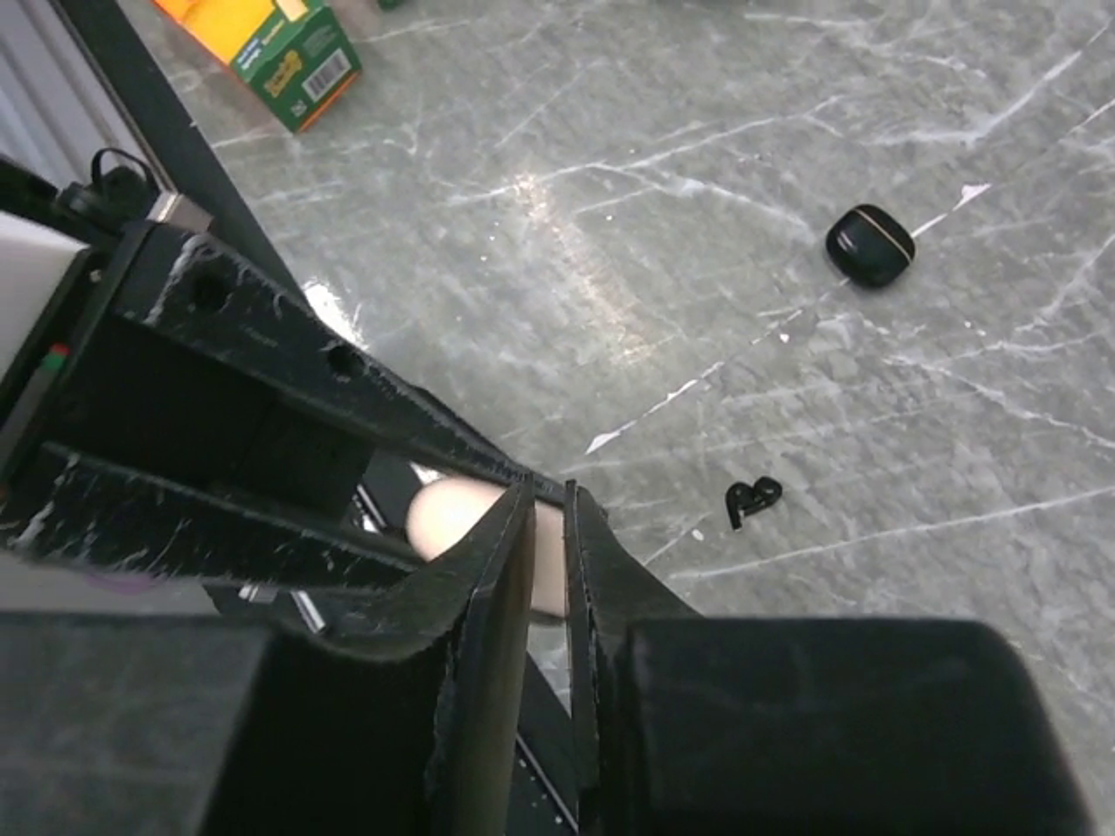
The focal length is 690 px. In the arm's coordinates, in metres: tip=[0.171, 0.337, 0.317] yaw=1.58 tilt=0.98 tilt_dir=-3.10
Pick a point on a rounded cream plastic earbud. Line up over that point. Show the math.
Rounded cream plastic earbud: pixel (450, 504)
Going straight down, the gripper lands at: (593, 491)
Error right in the picture ≈ -0.024 m
Error up in the picture ≈ -0.002 m
Picture right, in the arm's axes = (cos(yaw), sin(yaw)) = (cos(1.58), sin(1.58)) = (-0.009, 1.000)
Picture up, in the arm's axes = (-sin(yaw), cos(yaw)) = (-1.000, -0.009)
Move = error right × picture right + error up × picture up = -0.024 × (-0.009, 1.000) + (-0.002) × (-1.000, -0.009) = (0.002, -0.024) m
Target = tip + move = (0.171, 0.337) + (0.002, -0.024) = (0.173, 0.313) m
Distance to move = √(0.002² + (-0.024)²) = 0.024 m
Lined up before moving (within 0.02 m)? 0.024 ≥ 0.02, so no
